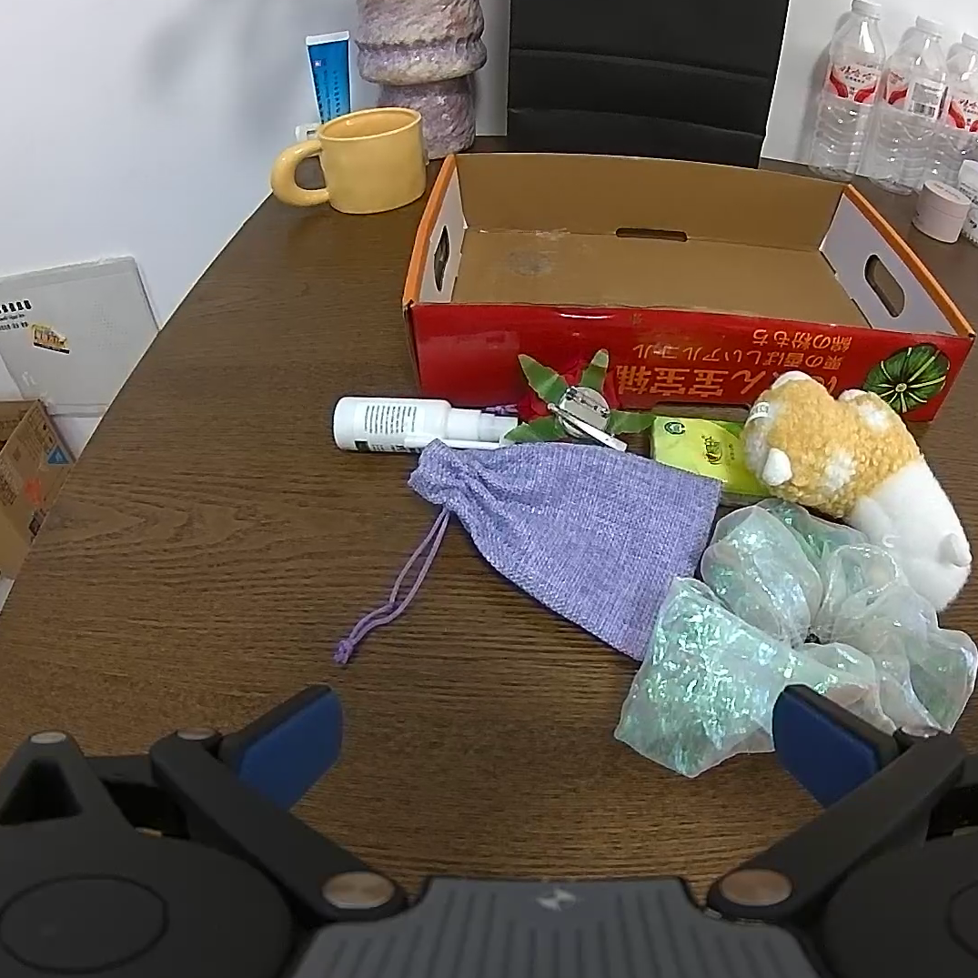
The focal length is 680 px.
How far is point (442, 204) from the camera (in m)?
0.422
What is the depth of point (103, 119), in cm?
64.6
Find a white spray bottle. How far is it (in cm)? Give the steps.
Location: (402, 424)
Edges: (331, 423), (515, 429)
Size in the image = sqrt((515 - 331)^2 + (429 - 423)^2) = 184 px
Actual size ≈ 9.7 cm
Depth = focal length * actual size / size in the image = 680 * 9.7 / 184 = 35.8 cm
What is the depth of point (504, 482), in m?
0.315
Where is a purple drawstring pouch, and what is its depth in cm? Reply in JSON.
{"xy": [575, 533], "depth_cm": 30.9}
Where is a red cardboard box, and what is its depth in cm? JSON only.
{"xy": [684, 369], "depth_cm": 36.3}
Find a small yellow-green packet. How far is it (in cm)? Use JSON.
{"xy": [698, 451], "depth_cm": 34.0}
